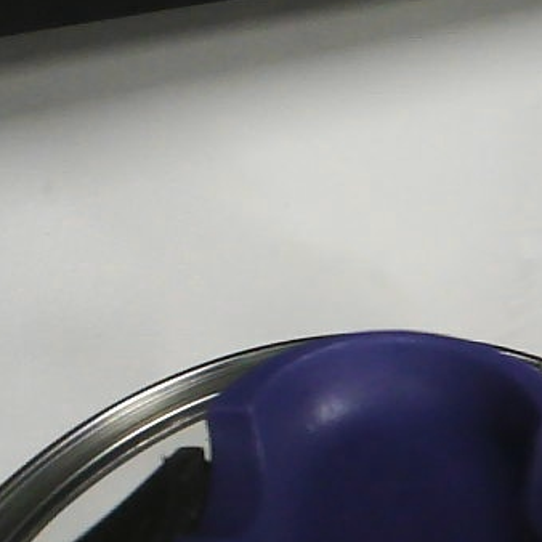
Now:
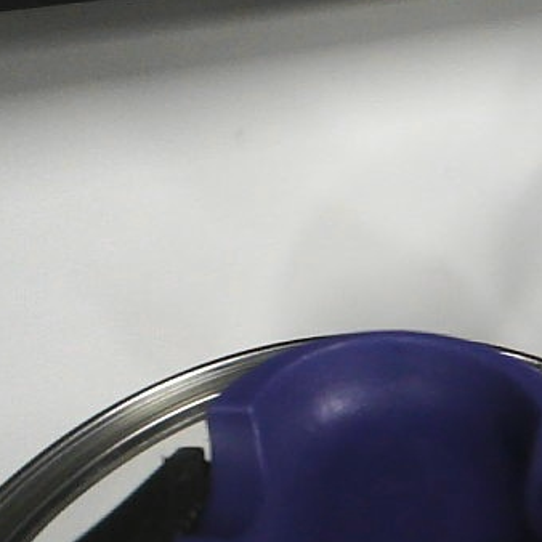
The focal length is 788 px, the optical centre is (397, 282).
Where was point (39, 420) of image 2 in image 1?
out of view
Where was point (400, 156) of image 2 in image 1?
[237, 196]
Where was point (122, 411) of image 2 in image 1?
moved
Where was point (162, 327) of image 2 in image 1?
out of view
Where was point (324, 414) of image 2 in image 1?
moved
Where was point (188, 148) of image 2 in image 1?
out of view
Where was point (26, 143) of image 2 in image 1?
out of view
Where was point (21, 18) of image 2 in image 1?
out of view
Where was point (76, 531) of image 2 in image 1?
on the gripper
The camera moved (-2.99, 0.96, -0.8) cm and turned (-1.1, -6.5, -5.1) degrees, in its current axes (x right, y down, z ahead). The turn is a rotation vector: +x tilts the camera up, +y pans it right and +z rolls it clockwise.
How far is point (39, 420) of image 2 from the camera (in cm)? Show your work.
In image 1: out of view, so can't triangulate
Depth ≈ 36.8 cm
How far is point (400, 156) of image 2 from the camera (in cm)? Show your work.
In image 1: (237, 196)
Lens distortion: small
Corrected for the turn = (237, 196) rotated by (1.1, 6.5, 5.1) degrees = (337, 172)
Parallax in x = 337 − 400 = -63 px
Pixels from centre = 337 − 397 = -60 px
Depth = (focal length × move right − pixels from centre × move ahead) / parallax = (788 × (-2.99) − (-60) × (-0.8)) / (-63) = (-2356.12 − 48) / (-63) = -2404.12 / (-63) = 38.2 cm
